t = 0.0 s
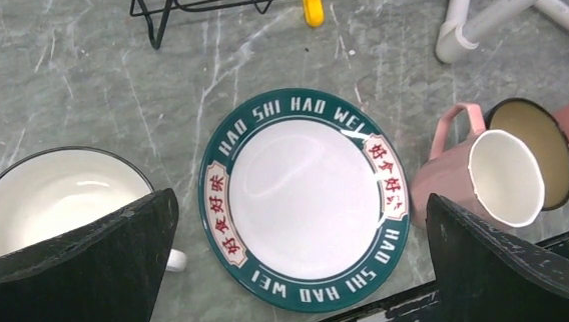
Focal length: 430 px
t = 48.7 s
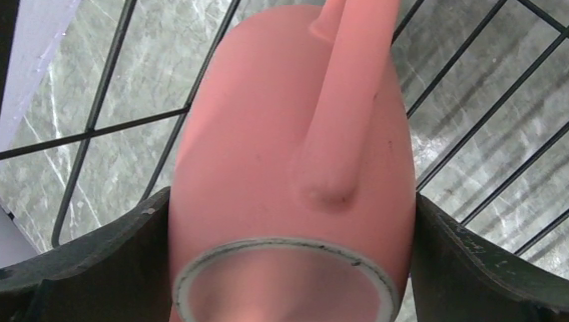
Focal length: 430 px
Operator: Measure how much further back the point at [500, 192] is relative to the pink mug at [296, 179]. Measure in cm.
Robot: 10.9
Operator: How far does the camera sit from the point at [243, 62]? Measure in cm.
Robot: 11.5
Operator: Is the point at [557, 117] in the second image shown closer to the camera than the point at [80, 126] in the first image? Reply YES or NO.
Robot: YES
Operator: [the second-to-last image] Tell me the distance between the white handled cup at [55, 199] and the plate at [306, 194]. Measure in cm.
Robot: 19.8
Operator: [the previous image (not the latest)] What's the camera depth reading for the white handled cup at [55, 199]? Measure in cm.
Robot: 31.3
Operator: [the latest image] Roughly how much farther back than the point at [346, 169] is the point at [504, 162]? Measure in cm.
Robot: 10.8
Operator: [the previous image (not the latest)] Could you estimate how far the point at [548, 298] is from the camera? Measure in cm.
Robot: 6.7
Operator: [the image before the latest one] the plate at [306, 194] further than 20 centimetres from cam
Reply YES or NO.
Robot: YES
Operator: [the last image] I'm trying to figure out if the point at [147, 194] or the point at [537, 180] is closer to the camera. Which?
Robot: point at [537, 180]
